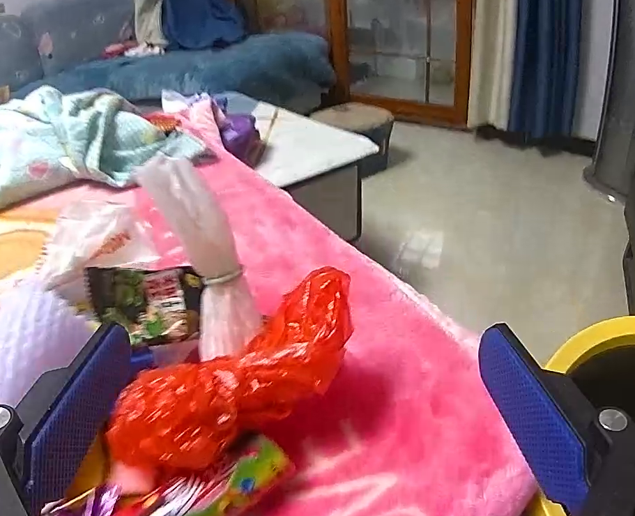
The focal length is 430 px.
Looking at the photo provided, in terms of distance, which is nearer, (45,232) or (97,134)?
(45,232)

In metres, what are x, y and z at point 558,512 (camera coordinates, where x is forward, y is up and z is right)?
(0.201, -0.163, 0.149)

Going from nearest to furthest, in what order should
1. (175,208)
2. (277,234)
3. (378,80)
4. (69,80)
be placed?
(175,208) < (277,234) < (69,80) < (378,80)

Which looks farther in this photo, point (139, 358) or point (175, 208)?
point (139, 358)

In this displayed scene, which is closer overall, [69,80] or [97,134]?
[97,134]

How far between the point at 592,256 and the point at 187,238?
4.590ft

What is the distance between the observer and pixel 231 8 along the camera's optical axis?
226.2 cm

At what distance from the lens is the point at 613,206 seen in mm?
1449

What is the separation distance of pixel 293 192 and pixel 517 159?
1.44 meters

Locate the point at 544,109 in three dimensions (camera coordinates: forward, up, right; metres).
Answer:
(1.677, 0.648, 1.046)

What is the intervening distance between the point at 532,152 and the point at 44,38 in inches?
116.08

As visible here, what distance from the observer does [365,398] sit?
0.783 ft

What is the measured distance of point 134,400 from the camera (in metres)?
0.17

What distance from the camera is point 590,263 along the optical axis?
1186 mm

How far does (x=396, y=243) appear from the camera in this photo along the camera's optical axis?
4.421ft

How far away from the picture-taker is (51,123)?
1.614 ft

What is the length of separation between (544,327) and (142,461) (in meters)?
1.07

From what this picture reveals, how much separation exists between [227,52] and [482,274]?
1.50 meters

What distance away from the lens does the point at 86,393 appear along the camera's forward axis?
3.40 inches

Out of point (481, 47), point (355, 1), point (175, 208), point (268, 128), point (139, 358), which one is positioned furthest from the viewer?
point (355, 1)

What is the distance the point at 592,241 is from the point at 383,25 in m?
1.70

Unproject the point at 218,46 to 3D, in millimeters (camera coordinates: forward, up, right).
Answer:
(2037, 1118, -529)

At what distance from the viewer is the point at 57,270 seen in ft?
0.78
